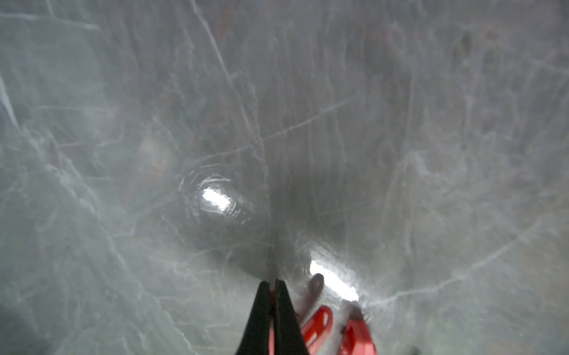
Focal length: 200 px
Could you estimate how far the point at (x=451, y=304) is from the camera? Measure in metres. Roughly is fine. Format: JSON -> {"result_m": 0.10}
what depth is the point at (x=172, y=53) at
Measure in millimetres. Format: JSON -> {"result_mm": 83}
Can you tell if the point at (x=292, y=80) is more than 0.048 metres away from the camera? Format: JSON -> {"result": true}
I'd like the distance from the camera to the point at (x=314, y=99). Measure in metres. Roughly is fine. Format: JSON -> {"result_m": 0.08}
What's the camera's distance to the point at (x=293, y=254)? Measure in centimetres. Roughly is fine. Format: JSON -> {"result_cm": 10}
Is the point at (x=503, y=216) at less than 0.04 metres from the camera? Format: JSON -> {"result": false}
